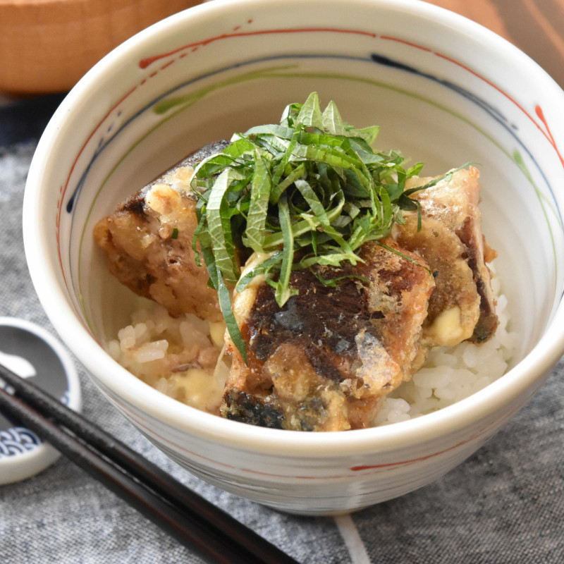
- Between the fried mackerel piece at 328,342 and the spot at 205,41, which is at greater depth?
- The spot at 205,41 is farther.
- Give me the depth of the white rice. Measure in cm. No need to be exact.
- It's roughly 26 centimetres from the lens.
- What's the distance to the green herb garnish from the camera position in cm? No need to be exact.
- Its depth is about 23 centimetres.
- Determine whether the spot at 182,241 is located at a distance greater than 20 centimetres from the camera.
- yes
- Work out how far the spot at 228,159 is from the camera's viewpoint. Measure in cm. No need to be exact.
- Around 24 centimetres.
